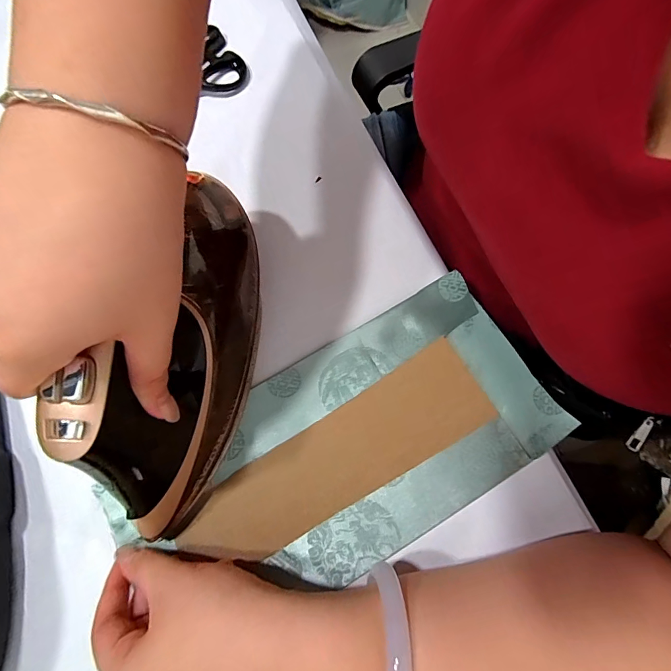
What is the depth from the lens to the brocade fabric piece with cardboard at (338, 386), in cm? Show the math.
Opposite edges: (269, 564), (538, 382)
Actual size across the view ≈ 24.6 cm
Apparent size = sqrt((538 - 269)^2 + (564 - 382)^2) = 325 px
Focal length ≈ 390 px
Depth = focal length * actual size / apparent size = 390 * 24.6 / 325 = 29.5 cm
